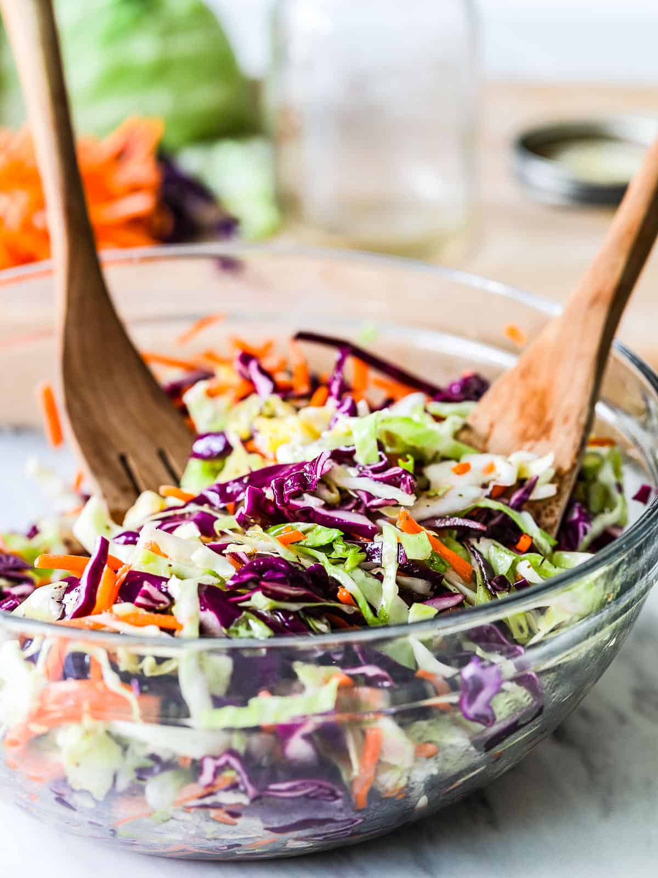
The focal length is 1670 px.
Next: overall length of the shredded carrot at [125, 618].
a. 186mm
b. 44mm
c. 21mm
d. 90mm
b

How far back from the lens is the shredded purple cabbage at [479, 690]?
a. 575mm
b. 355mm
a

Set the gripper width for the shredded purple cabbage at [479, 690]: how wide is it?
a. 14mm
b. 49mm
c. 26mm
a

How far should the jaws open to grab the shredded carrot at [125, 618]?
4mm

